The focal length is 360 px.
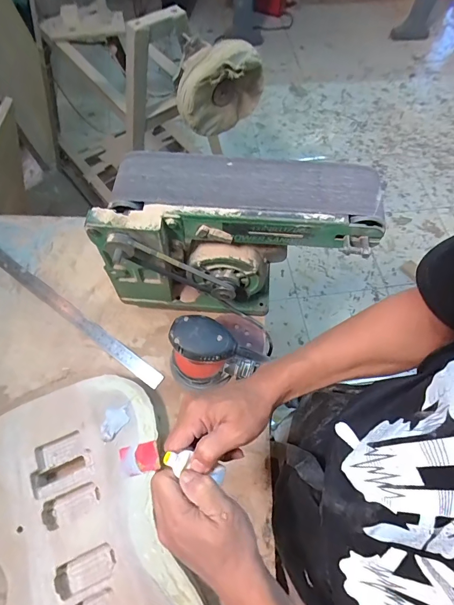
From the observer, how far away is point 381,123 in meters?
2.142

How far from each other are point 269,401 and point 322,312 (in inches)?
47.70

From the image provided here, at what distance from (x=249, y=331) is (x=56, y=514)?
1.445ft

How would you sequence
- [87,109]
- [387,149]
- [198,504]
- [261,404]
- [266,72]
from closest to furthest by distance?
[198,504]
[261,404]
[87,109]
[387,149]
[266,72]

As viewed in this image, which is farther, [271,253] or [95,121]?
[95,121]

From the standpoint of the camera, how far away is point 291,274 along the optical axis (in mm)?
1605

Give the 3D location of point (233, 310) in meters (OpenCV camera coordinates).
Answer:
(0.012, 0.015, 0.717)

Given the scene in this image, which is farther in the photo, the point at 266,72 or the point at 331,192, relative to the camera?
the point at 266,72

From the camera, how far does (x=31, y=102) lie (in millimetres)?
1510

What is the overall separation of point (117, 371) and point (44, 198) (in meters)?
1.364

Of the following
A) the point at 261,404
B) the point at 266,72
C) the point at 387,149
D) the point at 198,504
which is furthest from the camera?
the point at 266,72

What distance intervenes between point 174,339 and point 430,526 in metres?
0.405

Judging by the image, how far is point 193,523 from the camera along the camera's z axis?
0.318 meters

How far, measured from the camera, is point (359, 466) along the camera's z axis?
1.069 feet

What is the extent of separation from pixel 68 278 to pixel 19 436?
0.322 meters

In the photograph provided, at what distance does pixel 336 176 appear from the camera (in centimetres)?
54.3

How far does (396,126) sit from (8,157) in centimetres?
206.4

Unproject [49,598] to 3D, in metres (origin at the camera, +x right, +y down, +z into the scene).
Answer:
(-0.241, 0.403, 0.492)

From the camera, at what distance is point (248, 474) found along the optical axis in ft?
1.992

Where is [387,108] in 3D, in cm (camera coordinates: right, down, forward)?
(98.6, -119.5, 223.0)

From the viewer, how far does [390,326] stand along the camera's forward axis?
0.416m

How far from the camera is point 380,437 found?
30.9cm

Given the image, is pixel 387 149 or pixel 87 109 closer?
pixel 87 109
